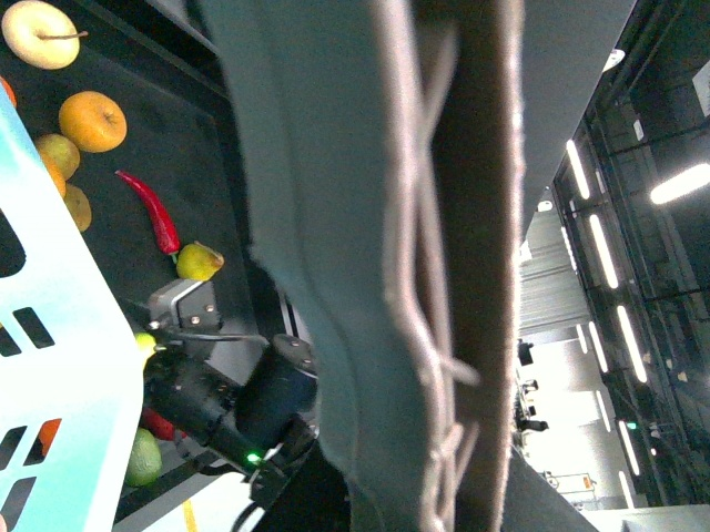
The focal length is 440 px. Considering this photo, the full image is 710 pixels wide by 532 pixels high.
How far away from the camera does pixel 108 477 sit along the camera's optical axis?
20.6cm

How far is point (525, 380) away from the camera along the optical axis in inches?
3.44

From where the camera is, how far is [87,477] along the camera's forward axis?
206 mm

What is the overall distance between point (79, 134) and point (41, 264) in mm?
454

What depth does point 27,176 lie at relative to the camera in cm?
19.3

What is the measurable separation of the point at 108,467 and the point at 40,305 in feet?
0.302

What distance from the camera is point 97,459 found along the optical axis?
21.1cm

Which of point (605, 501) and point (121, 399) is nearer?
point (605, 501)

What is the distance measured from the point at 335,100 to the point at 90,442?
0.773ft

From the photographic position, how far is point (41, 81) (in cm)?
59.6

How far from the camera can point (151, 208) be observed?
71.2 cm

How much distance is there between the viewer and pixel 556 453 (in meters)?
0.077

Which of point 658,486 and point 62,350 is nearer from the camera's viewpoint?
point 658,486

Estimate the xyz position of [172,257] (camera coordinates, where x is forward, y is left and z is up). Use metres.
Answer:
(0.751, 0.309, 0.024)

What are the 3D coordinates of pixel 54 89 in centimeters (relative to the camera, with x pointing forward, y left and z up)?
(61.2, 41.8, 25.5)

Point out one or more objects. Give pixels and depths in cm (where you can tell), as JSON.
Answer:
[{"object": "red chilli", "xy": [163, 227], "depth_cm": 71.7}, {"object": "handle", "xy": [366, 222]}]

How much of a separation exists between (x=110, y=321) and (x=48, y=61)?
521 mm
